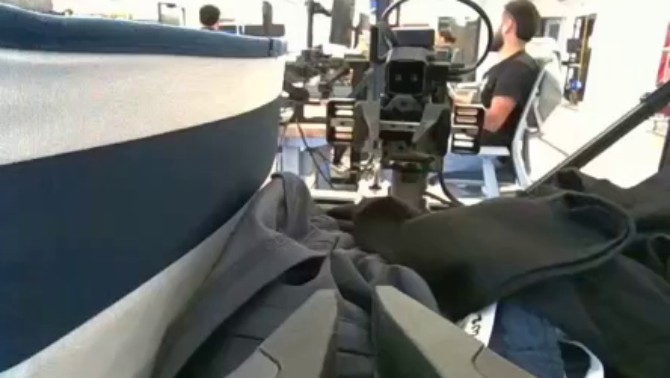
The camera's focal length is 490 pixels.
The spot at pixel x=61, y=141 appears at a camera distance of 15.9 centimetres.
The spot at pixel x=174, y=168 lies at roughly 22.4 centimetres from the camera.
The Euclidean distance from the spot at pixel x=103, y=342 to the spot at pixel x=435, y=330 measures 16.4 centimetres.
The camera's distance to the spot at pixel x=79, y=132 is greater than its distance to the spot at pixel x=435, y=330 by 8.7 centimetres.
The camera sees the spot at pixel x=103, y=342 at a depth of 19.2 centimetres.
